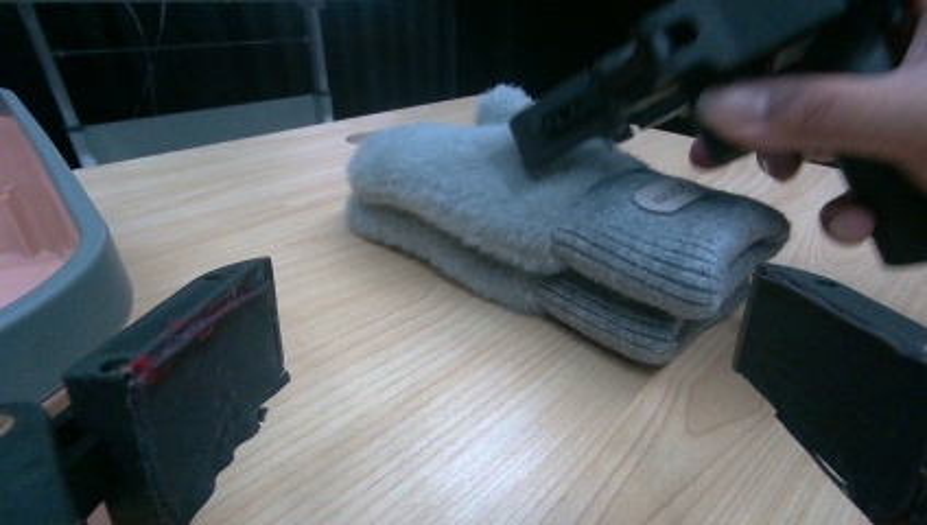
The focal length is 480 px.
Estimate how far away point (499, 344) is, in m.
0.206
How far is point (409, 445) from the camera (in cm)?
15.9
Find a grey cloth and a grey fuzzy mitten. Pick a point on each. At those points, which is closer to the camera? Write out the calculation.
Grey cloth: pixel (626, 324), depth ~ 18.5 cm
Grey fuzzy mitten: pixel (667, 239), depth ~ 16.5 cm
Compare the depths: 16.5 < 18.5
Answer: grey fuzzy mitten
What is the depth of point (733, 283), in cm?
16.9
